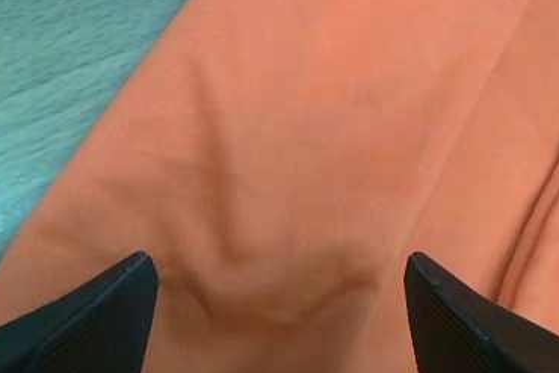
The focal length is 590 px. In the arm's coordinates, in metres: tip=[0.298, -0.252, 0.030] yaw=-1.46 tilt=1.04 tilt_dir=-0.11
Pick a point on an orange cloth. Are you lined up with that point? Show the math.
Orange cloth: at (484, 46)
Where the gripper would land, going straight down: (257, 267)
Offset right in the picture ≈ 0.078 m
Offset up in the picture ≈ 0.074 m
Picture right, in the arm's axes = (cos(yaw), sin(yaw)) = (cos(-1.46), sin(-1.46)) = (0.111, -0.994)
Picture up, in the arm's axes = (-sin(yaw), cos(yaw)) = (0.994, 0.111)
Move = offset right × picture right + offset up × picture up = 0.078 × (0.111, -0.994) + 0.074 × (0.994, 0.111) = (0.082, -0.069) m
Goal = tip + move = (0.298, -0.252) + (0.082, -0.069) = (0.380, -0.321) m
Length of the move = √(0.082² + (-0.069)²) = 0.107 m
Lined up (within 0.02 m)? 0.107 ≥ 0.02, so no
